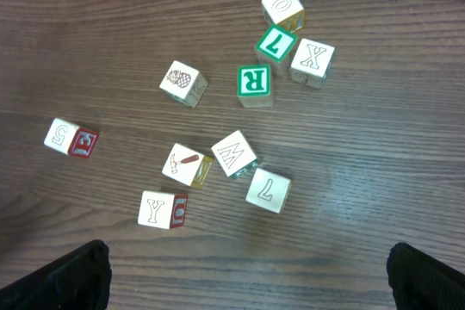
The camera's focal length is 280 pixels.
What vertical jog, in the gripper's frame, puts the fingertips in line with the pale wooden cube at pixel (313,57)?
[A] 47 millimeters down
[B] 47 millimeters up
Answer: [B]
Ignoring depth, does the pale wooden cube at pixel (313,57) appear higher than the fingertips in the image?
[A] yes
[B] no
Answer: [A]
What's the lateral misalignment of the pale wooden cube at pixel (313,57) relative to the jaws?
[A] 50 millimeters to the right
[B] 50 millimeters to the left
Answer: [A]
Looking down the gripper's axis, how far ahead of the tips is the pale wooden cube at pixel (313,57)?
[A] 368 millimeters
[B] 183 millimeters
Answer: [B]
